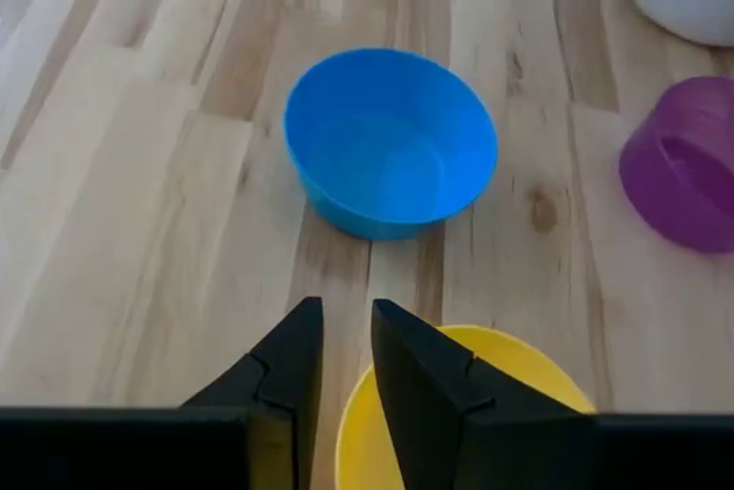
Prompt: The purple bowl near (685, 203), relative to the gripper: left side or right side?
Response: To center on the purple bowl near (685, 203), the arm must translate right.

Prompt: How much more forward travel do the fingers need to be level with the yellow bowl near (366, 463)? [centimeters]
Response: The axial distance from the jaws to the yellow bowl near (366, 463) is 7.0cm.

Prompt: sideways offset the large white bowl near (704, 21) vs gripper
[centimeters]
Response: Measured left/right from the fingertips, the large white bowl near (704, 21) sits 30.7cm right.

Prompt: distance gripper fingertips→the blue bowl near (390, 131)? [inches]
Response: The gap from the gripper tips to the blue bowl near (390, 131) is around 8.5in.

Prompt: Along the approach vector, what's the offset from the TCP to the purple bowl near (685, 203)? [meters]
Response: The forward distance from the fingertips along the approach axis to the purple bowl near (685, 203) is 0.158m.

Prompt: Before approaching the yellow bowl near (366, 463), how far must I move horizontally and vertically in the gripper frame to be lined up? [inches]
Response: The alignment correction needed for the yellow bowl near (366, 463) in gripper coordinates is 0.7in right and 4.6in down.

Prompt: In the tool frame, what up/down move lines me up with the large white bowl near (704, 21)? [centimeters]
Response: The gripper's vertical error to the large white bowl near (704, 21), expressed in its own frame, is 10.9cm up.

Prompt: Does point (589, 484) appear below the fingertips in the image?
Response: Yes.

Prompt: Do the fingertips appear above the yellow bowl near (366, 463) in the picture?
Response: Yes.

